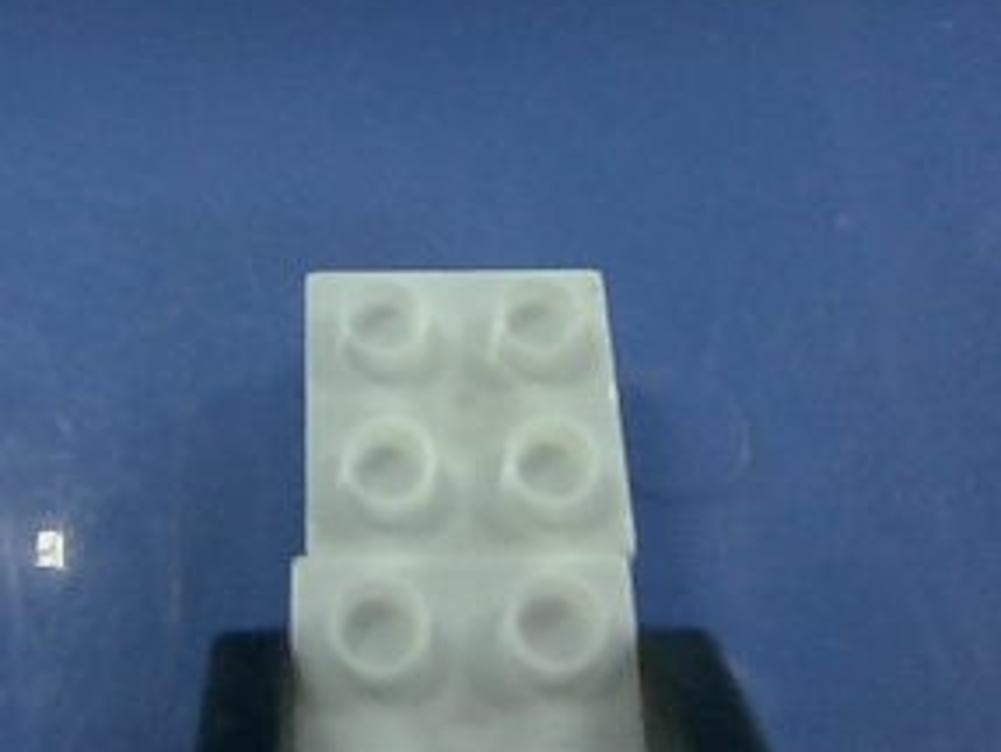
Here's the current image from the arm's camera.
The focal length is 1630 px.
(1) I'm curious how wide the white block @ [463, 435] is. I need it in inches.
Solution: 1.2 in
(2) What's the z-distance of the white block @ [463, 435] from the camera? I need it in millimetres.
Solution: 164 mm
